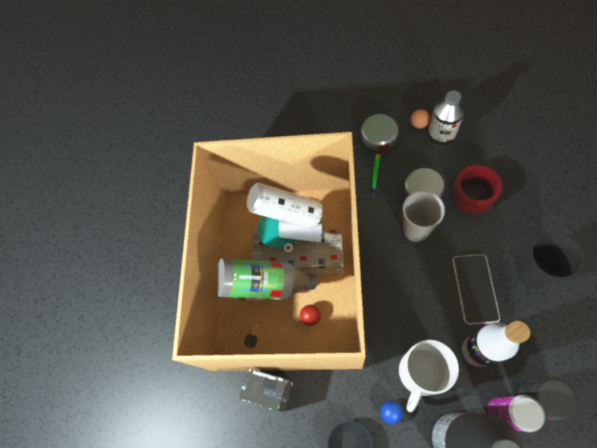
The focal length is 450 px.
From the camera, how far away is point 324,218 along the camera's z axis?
3.282 ft

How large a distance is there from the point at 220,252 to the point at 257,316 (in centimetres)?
16.5

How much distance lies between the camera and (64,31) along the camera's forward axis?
132.9cm

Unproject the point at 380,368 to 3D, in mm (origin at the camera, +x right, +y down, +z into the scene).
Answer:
(159, 281, 869)

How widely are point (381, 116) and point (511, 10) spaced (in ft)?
1.617

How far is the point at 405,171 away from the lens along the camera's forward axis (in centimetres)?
102.6

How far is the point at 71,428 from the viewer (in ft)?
2.922

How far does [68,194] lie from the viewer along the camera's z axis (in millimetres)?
1105

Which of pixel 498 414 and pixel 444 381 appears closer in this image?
pixel 498 414

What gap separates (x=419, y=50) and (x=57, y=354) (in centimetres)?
112.2

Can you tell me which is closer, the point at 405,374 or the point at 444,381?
the point at 405,374

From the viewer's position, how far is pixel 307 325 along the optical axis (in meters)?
0.890

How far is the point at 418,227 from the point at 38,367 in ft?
2.761

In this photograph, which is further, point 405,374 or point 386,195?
point 386,195

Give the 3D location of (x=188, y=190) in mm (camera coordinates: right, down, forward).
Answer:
(-265, -82, 1072)

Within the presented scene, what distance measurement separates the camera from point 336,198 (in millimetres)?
1017

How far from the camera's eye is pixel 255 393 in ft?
2.587
